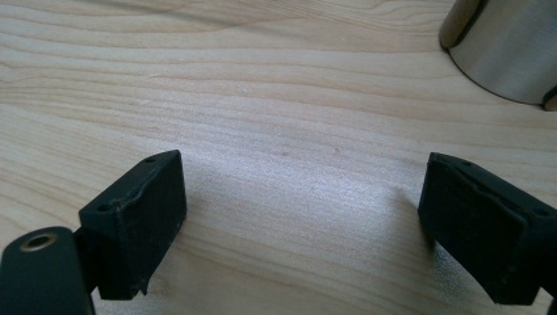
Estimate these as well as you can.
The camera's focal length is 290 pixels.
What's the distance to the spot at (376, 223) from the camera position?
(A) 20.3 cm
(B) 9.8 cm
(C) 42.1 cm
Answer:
B
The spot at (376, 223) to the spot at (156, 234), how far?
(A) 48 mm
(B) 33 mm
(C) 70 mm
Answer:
C
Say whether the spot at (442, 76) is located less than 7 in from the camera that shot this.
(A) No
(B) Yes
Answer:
B
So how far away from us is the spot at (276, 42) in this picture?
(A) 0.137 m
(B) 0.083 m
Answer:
A
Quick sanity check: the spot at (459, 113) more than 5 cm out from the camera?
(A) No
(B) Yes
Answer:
B
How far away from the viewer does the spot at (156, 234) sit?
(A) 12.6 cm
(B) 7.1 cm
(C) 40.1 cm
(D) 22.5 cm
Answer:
B
